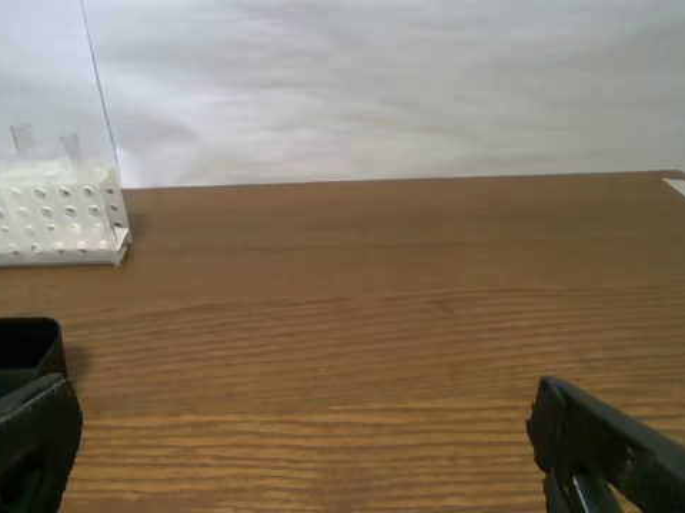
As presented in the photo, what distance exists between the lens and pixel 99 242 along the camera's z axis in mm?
433

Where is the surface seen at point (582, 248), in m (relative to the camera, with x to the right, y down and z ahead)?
(0.245, -0.008, 0.496)

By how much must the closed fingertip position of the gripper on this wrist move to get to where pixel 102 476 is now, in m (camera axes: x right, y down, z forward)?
(-0.131, 0.097, 0.157)

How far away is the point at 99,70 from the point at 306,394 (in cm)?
45.6

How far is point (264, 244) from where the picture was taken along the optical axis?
48.7 centimetres

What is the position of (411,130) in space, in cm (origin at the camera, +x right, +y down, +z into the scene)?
(8.8, -16.3, 61.2)

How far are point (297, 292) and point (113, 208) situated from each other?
19.8cm

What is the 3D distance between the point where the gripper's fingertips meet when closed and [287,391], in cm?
23.0

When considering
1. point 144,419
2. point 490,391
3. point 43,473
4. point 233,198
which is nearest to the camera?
point 43,473

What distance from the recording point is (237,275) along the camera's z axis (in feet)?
1.432

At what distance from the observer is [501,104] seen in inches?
23.95

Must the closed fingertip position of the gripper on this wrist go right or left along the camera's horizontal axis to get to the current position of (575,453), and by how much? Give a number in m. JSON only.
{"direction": "right", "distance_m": 0.048}

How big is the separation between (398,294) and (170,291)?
0.205m

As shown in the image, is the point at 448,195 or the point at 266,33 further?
the point at 448,195

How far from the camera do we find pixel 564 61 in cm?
59.0

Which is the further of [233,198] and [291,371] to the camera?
[233,198]

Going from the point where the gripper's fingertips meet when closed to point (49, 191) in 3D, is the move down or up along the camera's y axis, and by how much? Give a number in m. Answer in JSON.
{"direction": "up", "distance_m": 0.089}

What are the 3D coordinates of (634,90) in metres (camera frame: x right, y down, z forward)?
(0.369, -0.211, 0.621)

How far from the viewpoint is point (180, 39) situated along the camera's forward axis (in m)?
0.519

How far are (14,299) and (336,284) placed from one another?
28.9cm

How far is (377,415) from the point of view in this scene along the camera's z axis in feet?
0.992

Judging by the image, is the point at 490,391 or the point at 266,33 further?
the point at 266,33

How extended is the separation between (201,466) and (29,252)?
0.998 ft

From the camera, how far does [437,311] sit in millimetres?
399

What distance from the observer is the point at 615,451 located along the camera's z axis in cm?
7.5

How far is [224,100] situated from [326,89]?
124mm

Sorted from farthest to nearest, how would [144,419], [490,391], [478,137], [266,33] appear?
1. [478,137]
2. [266,33]
3. [490,391]
4. [144,419]
